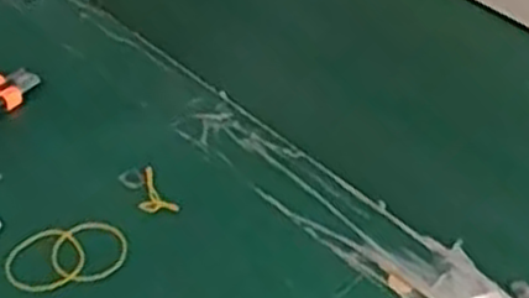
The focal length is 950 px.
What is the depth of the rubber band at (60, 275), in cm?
54.1
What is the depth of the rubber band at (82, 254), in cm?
54.8
